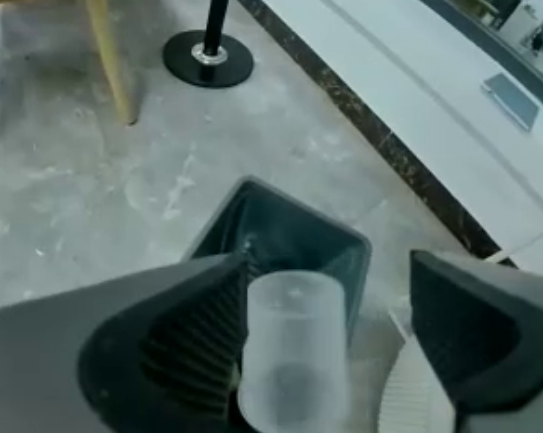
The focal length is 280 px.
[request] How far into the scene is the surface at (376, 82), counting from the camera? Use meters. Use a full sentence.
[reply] The range from the camera to the surface at (376, 82) is 0.704 m.
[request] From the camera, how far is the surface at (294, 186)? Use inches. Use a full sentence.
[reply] The distance between the lens and the surface at (294, 186) is 28.0 in.
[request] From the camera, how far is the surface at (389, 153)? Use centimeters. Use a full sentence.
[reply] The surface at (389, 153) has a depth from the camera of 80.1 cm.
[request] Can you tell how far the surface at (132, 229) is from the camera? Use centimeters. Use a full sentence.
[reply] In this image, the depth of the surface at (132, 229) is roughly 57.4 cm.
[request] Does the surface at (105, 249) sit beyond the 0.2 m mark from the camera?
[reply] Yes
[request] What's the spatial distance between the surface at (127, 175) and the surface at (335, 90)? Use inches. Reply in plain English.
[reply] Straight-line distance, the surface at (127, 175) to the surface at (335, 90): 26.3 in.
